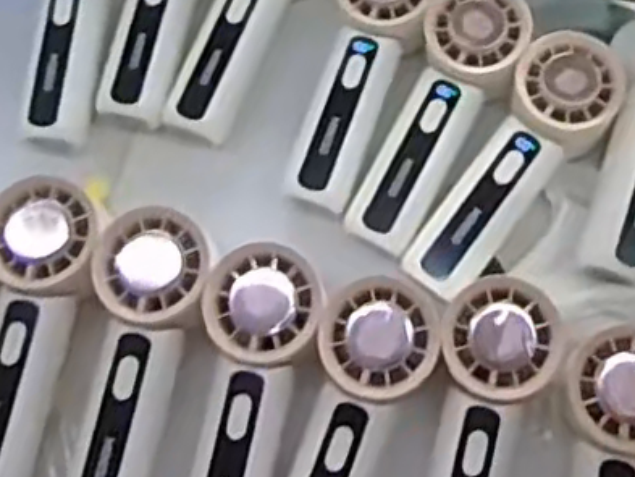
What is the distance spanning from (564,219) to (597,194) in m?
0.02

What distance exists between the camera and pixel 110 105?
0.53m

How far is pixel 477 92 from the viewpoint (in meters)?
0.51

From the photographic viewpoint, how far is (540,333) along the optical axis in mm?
450

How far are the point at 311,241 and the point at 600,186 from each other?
6.29 inches

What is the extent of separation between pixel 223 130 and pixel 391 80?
9.9cm

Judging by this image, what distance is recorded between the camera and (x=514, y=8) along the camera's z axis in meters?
0.50

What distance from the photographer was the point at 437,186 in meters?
0.51

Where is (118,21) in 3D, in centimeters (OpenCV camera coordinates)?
(-11.5, -12.7, 54.7)

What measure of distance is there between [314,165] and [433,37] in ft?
0.31

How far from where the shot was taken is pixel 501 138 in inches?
19.52

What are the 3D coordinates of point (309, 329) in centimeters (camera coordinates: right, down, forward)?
(-0.3, 4.3, 46.2)

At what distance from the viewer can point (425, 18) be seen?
1.656 feet

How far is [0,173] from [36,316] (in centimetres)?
16.6

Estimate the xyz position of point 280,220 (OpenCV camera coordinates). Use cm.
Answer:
(-2.0, -1.1, 52.4)

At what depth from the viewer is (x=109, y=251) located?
47.4cm

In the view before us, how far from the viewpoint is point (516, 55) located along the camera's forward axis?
49.4cm
